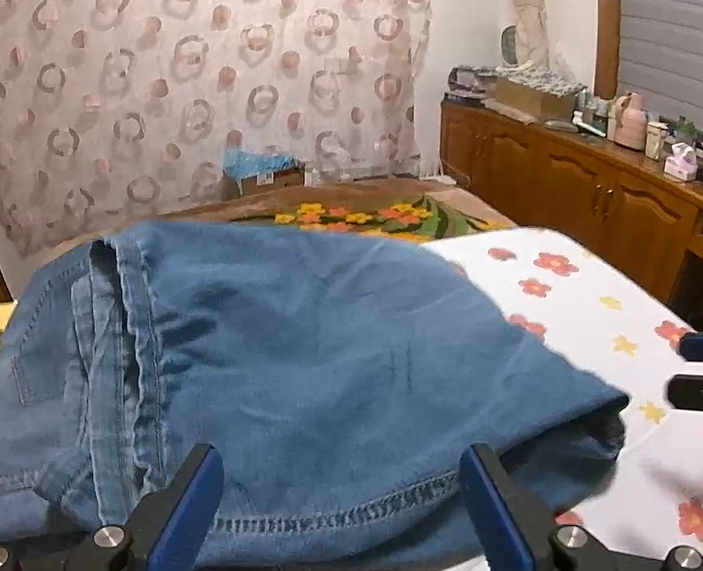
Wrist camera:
1. What's the depth of the wooden cabinet run seen at (595,207) in this frame (m)?
1.44 m
2. What distance separates the folded blue denim pants seen at (283,380) from the camera (m)?
0.24 m
3. In this photo, does the spot at (421,104) lie less than 4 m from the point the shot was taken from? Reply YES or NO.
YES
